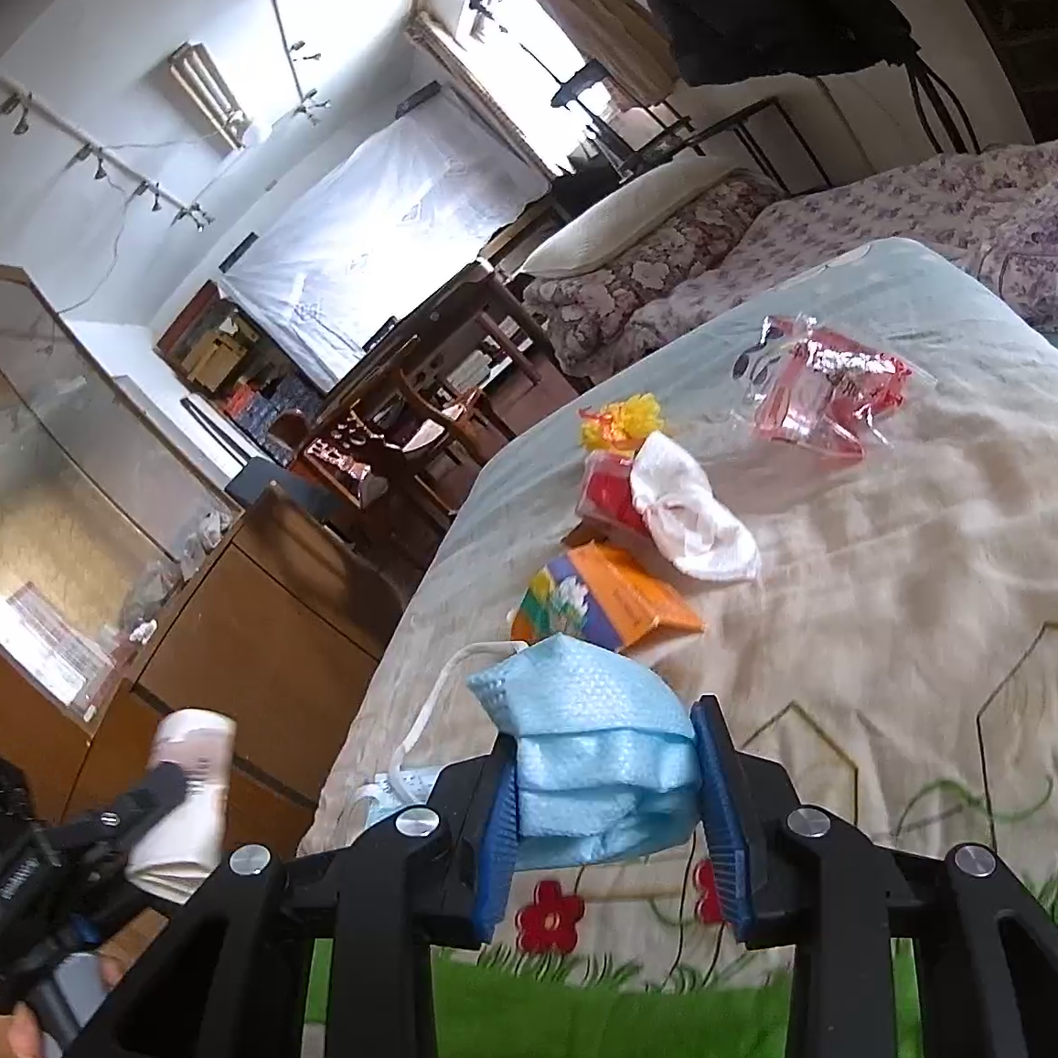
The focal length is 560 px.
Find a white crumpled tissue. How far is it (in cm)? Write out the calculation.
Pixel: (694, 519)
Opposite edges: (654, 542), (714, 497)
Span in the image = sqrt((714 - 654)**2 + (542 - 497)**2) = 75 px
True span ~ 3.3 cm
Depth = focal length * true span / span in the image = 560 * 3.3 / 75 = 24.6 cm
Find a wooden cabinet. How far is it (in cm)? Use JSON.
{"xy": [246, 629], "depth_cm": 89.3}
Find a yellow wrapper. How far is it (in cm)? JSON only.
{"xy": [625, 419], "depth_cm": 34.1}
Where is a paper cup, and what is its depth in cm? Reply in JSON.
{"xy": [187, 803], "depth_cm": 15.4}
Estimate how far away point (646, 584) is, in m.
0.221
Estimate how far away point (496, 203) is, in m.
3.005
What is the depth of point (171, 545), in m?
1.073
